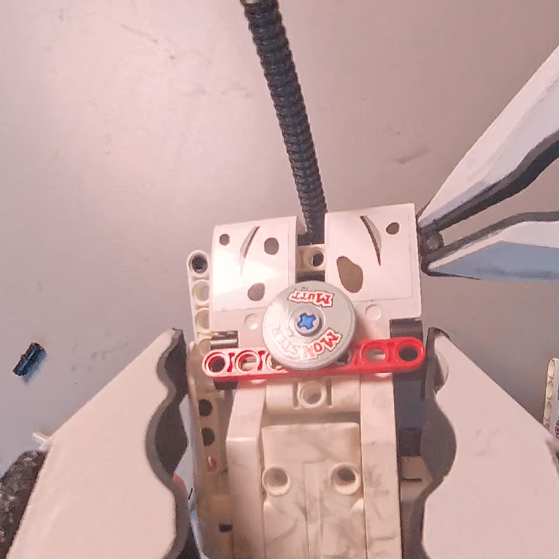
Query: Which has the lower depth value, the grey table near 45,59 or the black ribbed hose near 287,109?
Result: The black ribbed hose.
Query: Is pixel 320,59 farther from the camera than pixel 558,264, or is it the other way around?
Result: It would be pixel 320,59.
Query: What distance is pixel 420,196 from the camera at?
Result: Depth: 205mm.
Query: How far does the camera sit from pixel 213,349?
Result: Its depth is about 129mm.
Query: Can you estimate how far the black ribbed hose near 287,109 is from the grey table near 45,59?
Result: Estimated: 178mm.
